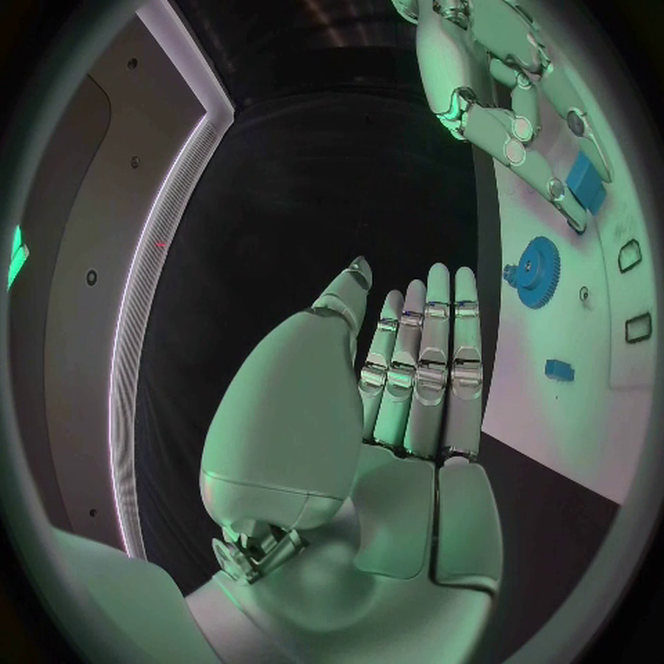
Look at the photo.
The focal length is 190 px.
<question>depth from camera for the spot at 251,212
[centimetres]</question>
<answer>80.6</answer>
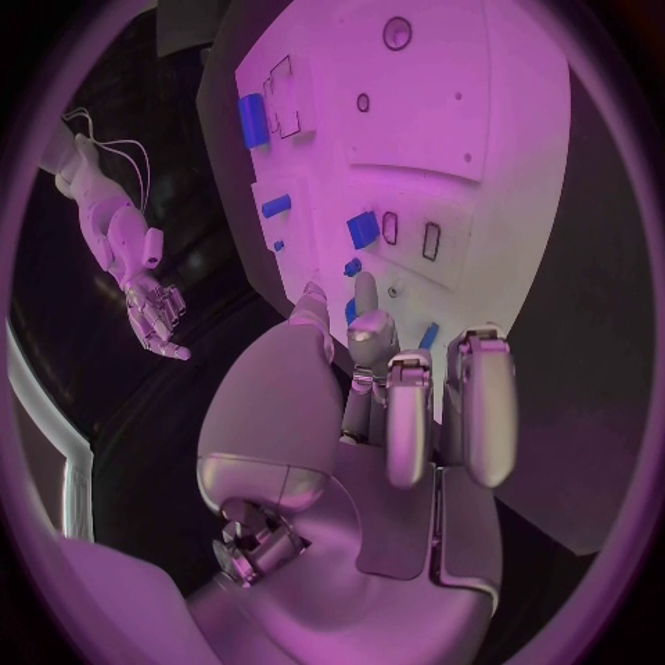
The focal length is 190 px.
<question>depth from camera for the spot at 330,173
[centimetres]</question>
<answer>17.0</answer>
